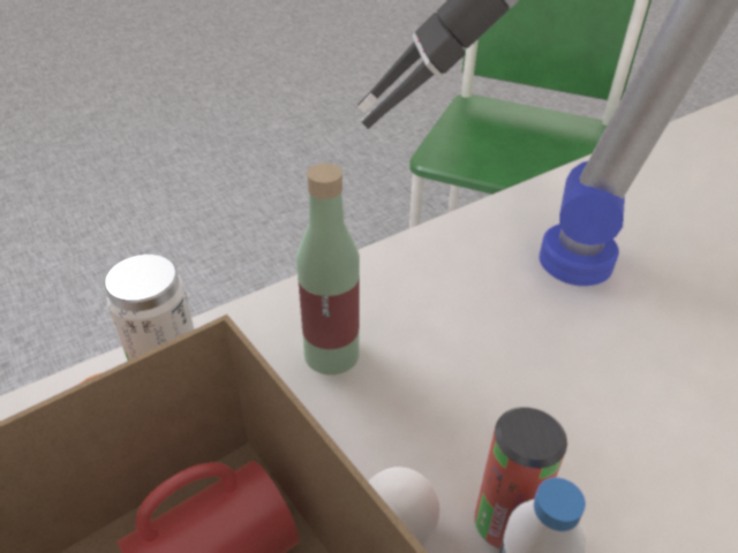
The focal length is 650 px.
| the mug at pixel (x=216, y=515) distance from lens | 0.49 m |
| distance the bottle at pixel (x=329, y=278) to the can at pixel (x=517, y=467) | 0.23 m |
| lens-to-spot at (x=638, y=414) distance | 0.65 m |
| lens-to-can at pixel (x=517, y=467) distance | 0.47 m |
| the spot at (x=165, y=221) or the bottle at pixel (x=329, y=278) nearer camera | the bottle at pixel (x=329, y=278) |
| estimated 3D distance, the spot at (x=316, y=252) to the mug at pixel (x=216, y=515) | 0.23 m |
